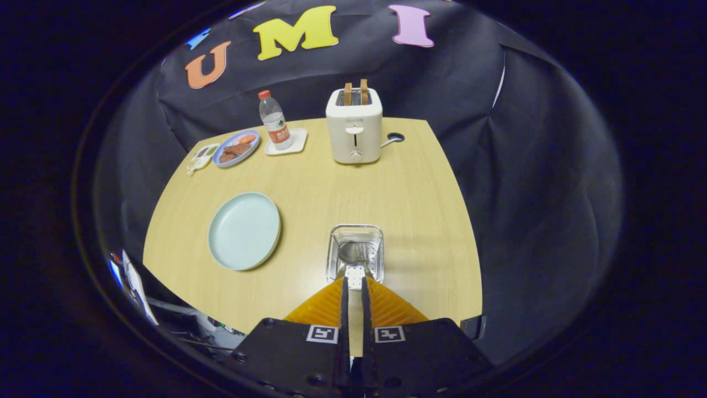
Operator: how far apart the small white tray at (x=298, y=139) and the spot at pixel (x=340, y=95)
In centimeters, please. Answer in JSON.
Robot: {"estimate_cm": 22.0}
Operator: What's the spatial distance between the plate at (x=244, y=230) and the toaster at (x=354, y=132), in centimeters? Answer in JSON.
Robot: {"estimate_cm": 34.9}
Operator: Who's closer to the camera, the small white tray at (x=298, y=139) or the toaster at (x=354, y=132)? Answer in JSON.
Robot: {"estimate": "toaster"}
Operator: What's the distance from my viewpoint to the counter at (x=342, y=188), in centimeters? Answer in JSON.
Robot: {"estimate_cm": 41.6}
